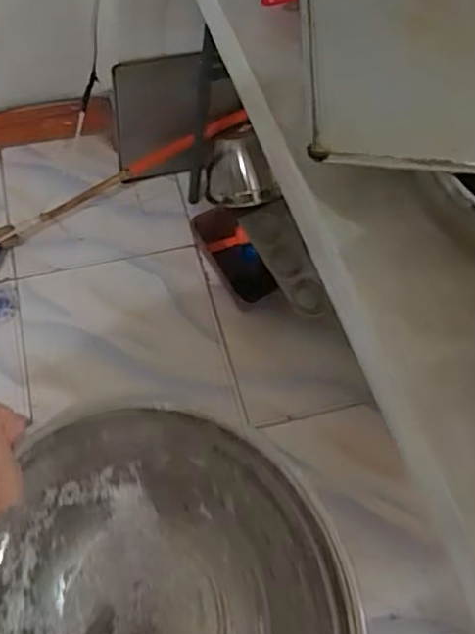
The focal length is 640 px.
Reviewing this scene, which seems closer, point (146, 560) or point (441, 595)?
point (146, 560)

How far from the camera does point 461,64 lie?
25.80 inches

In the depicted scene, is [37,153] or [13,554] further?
[37,153]

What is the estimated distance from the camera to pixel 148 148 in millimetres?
1337

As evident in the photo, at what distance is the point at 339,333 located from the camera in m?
1.377

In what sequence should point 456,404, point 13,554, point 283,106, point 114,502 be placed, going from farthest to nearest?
1. point 283,106
2. point 456,404
3. point 114,502
4. point 13,554

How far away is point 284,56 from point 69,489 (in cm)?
55.4

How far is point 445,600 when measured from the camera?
128.6cm

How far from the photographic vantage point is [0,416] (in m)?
0.385

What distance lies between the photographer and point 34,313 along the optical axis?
4.449 ft

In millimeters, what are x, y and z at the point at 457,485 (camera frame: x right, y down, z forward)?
(181, 131, 629)

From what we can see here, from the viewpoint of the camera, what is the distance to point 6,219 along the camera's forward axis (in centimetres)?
137.0

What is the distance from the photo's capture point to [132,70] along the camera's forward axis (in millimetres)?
1246

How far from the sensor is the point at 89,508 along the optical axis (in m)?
0.502

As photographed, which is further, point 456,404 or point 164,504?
point 456,404

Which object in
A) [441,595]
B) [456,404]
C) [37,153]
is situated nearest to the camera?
[456,404]

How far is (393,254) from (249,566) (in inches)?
12.60

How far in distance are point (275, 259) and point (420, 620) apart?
656 mm

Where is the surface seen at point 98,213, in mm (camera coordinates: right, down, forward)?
(-323, -243, 1444)

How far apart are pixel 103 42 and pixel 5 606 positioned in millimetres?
1010

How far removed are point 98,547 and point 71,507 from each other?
3.8cm

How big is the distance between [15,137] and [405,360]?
3.628ft

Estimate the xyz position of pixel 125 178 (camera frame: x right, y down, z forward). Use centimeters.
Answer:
(-25.1, -31.1, 139.0)
